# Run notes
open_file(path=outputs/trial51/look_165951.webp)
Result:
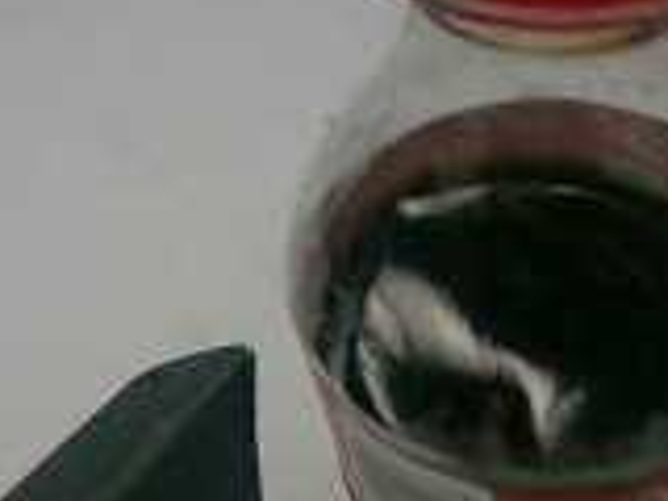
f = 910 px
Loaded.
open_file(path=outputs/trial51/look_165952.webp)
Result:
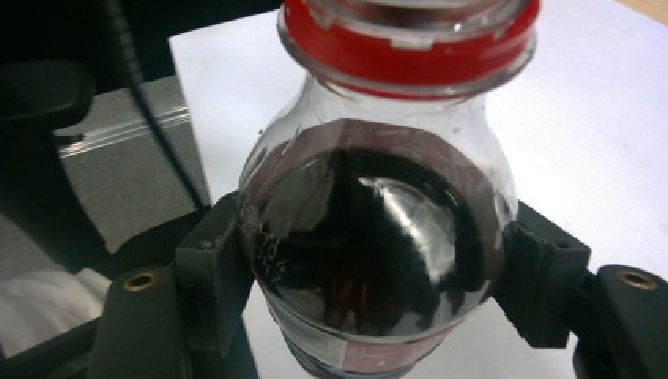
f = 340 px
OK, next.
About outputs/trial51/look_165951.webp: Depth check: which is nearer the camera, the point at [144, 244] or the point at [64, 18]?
the point at [144, 244]
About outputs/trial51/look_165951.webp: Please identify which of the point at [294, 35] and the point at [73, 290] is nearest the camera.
the point at [73, 290]
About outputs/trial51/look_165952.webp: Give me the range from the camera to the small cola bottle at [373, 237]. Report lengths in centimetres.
approx. 6.6cm
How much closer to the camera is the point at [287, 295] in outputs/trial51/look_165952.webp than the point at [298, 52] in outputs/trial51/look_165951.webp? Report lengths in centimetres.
23.8cm
